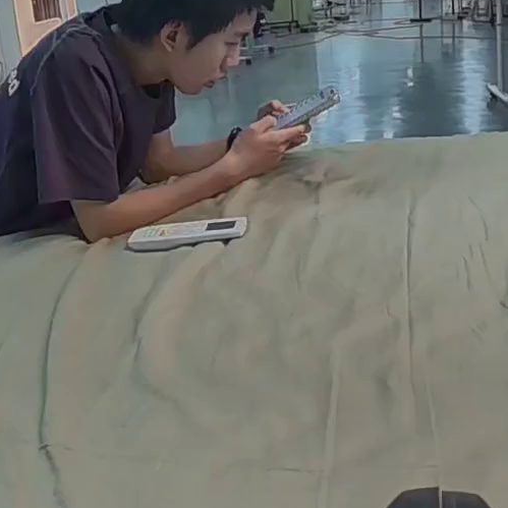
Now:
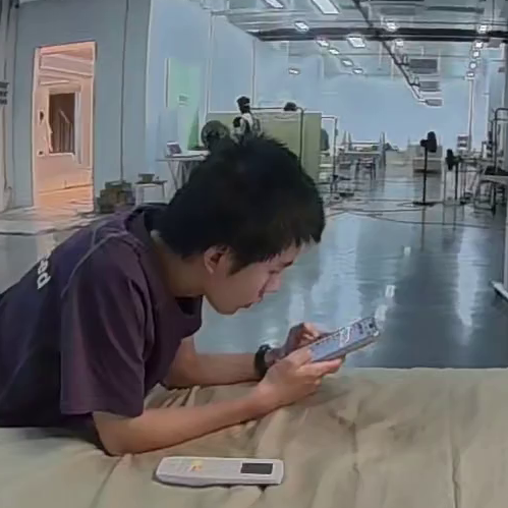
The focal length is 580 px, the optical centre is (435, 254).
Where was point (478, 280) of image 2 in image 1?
[479, 88]
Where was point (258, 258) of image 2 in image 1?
[212, 29]
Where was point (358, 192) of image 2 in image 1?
[354, 15]
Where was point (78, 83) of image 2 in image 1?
out of view
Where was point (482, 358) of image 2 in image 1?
hidden
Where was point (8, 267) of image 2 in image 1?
hidden
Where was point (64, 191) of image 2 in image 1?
hidden
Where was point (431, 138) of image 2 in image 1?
out of view
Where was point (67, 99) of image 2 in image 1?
out of view
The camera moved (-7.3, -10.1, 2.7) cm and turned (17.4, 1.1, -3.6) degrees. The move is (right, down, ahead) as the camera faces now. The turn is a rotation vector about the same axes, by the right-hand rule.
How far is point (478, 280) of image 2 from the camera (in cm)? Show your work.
In image 1: (479, 88)
Lens distortion: small
Without the rotation = (479, 88) rotated by (-17.4, -1.1, 3.6) degrees = (471, 271)
Parallax in y = 271 - 280 = -9 px, too small to triangulate
Estimated depth: about 391.9 cm
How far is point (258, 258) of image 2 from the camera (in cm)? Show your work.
In image 1: (212, 29)
Lens distortion: too large to triangulate
Estimated depth: about 75.8 cm
